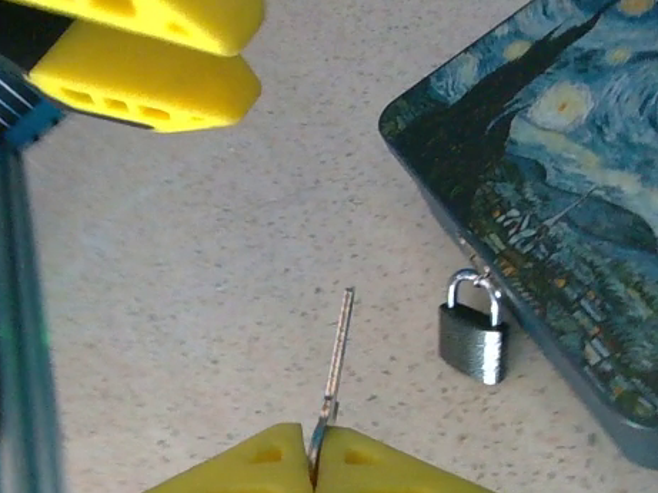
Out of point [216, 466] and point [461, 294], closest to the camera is point [216, 466].
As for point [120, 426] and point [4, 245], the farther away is point [4, 245].
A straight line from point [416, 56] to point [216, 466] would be 35.6 cm long.
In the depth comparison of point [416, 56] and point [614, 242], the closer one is point [614, 242].
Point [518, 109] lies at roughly 22.7 cm from the camera.
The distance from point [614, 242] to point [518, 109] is 7.2 cm.
